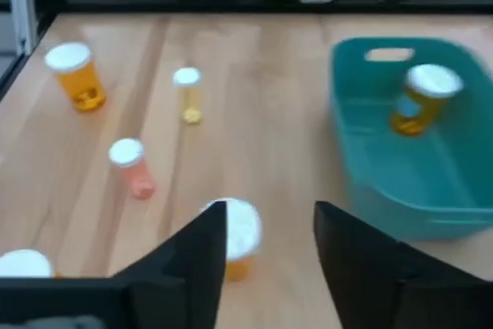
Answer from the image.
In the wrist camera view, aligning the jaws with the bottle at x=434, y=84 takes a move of 17.6 centimeters right and 1.7 centimeters up.
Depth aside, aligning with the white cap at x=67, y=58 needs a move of 19.3 centimeters left and 3.9 centimeters up.
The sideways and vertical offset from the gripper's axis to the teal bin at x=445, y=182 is 19.3 centimeters right and 7.5 centimeters down.
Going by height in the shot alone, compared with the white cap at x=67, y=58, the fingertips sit lower.
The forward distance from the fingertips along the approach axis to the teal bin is 18.7 centimeters.
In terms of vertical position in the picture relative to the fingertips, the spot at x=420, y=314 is further down.
